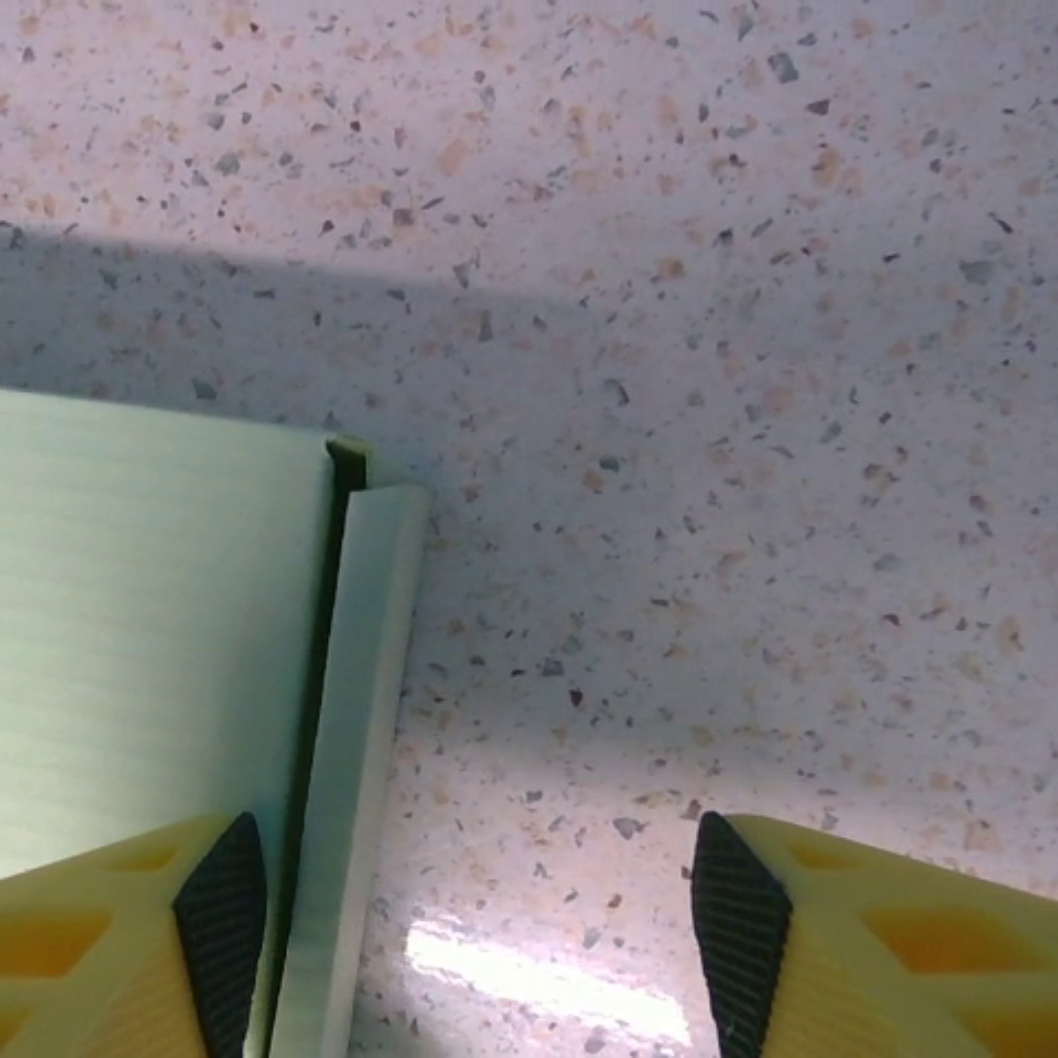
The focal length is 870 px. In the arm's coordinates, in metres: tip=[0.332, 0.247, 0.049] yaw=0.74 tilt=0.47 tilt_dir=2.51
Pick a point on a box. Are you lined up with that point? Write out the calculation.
Box: pixel (62, 627)
Where the gripper would land: (503, 763)
Offset right in the image ≈ -0.051 m
Offset up in the image ≈ 0.025 m
Image right, in the arm's axes = (cos(yaw), sin(yaw)) = (cos(0.74), sin(0.74)) = (0.738, 0.674)
Image up, in the arm's axes = (-sin(yaw), cos(yaw)) = (-0.674, 0.738)
Move = offset right * image right + offset up * image up = -0.051 * (0.738, 0.674) + 0.025 * (-0.674, 0.738) = (-0.054, -0.016) m
New position = tip + move = (0.332, 0.247) + (-0.054, -0.016) = (0.278, 0.231) m
Length of the move = sqrt((-0.054)^2 + (-0.016)^2) = 0.056 m
Lined up (within 0.02 m)? 0.056 >= 0.02, so no
